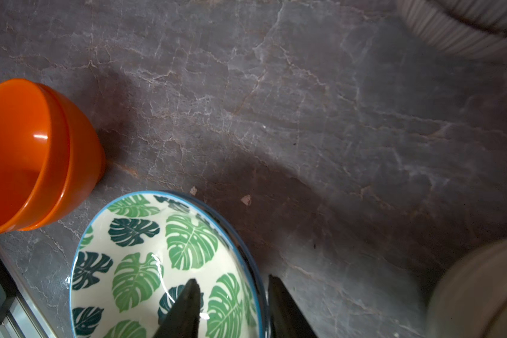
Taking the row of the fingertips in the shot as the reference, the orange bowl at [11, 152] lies above it.
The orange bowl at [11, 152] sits 23 cm from the gripper's fingertips.
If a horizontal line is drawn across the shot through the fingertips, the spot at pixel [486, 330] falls below it.
